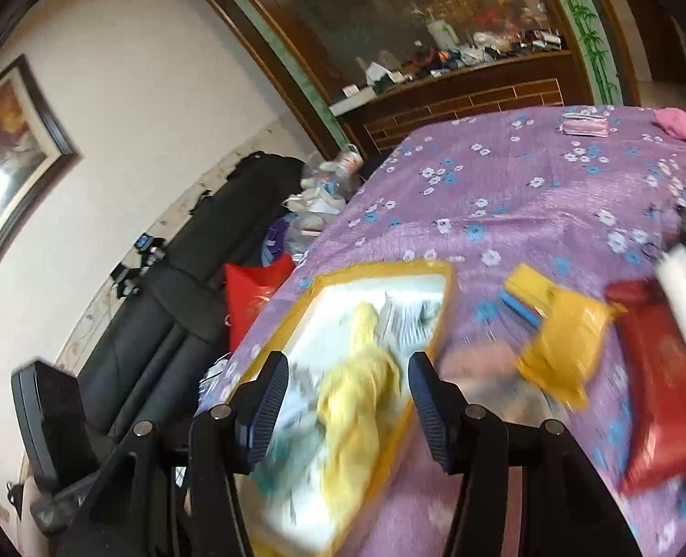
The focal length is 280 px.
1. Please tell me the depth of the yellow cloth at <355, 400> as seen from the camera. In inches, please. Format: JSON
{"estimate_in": 7.1}
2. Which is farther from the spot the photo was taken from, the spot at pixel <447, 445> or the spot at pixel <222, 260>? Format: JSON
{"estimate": "spot at pixel <222, 260>"}
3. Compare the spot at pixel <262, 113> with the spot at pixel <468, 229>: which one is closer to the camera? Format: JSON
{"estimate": "spot at pixel <468, 229>"}
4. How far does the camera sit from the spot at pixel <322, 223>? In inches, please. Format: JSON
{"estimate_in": 42.0}
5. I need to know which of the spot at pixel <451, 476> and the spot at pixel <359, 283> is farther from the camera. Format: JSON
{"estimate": "spot at pixel <359, 283>"}
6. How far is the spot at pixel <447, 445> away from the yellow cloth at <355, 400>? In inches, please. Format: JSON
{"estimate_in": 4.8}
